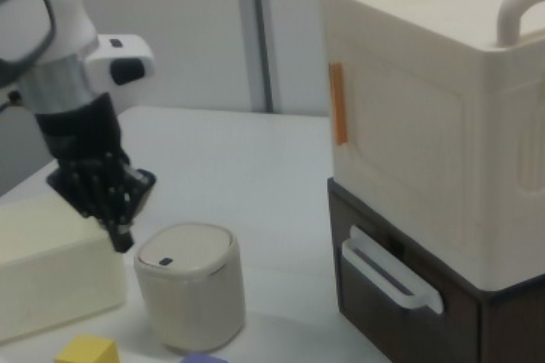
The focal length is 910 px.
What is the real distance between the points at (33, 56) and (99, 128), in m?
0.114
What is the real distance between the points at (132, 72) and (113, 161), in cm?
8.9
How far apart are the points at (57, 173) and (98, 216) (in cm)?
6.2
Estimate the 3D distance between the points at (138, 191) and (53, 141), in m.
0.094
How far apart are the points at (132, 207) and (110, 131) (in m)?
0.081
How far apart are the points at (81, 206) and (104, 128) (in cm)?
11.1
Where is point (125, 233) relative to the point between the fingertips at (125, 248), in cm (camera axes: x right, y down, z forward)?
0.3, -1.4, -2.6
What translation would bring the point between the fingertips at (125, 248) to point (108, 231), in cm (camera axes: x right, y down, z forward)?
-1.5, -1.6, -2.2
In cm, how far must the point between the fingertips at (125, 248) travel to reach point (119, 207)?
4.9
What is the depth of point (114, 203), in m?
0.930
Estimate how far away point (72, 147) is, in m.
0.867
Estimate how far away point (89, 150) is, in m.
0.870
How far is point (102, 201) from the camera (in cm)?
92.3
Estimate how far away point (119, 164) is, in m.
0.890
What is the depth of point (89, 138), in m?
0.864
